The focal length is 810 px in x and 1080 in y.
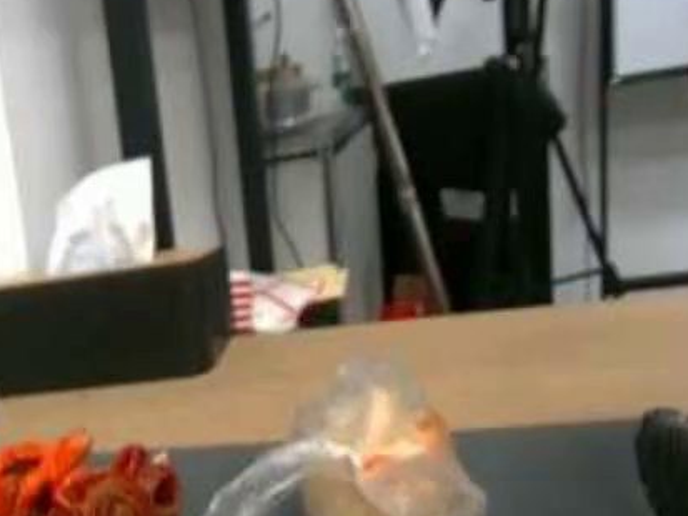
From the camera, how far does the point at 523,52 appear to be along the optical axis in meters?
1.976

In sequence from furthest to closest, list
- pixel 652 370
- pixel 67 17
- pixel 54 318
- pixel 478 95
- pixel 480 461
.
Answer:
pixel 478 95 → pixel 67 17 → pixel 54 318 → pixel 652 370 → pixel 480 461

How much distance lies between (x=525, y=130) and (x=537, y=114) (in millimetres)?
52

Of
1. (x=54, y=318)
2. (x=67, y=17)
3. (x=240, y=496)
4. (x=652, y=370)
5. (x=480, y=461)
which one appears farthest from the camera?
(x=67, y=17)

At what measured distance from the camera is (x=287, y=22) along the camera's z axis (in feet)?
8.940

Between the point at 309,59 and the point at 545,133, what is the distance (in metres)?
0.939

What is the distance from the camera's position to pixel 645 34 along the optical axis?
240.6 cm

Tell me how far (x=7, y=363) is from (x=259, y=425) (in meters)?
0.279

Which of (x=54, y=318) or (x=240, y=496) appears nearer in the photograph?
(x=240, y=496)

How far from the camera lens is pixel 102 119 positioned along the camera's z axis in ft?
3.257

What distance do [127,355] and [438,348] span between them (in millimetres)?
267

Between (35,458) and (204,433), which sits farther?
(204,433)

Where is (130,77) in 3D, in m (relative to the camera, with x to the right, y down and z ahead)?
(-0.245, -0.154, 0.923)

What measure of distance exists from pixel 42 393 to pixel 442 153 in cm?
212.5

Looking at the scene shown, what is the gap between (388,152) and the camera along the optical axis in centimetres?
259.4

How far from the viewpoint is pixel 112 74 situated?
91.7cm

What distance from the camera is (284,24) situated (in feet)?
8.939

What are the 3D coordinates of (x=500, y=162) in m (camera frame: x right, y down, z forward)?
(0.380, -0.172, 2.131)

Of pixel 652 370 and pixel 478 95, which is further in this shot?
pixel 478 95

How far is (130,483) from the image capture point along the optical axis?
0.440 meters

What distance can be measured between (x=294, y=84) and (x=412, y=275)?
101.0cm

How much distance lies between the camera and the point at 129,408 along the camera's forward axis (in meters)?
0.641

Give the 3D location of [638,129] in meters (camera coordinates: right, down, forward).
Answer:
(0.869, -0.279, 2.622)
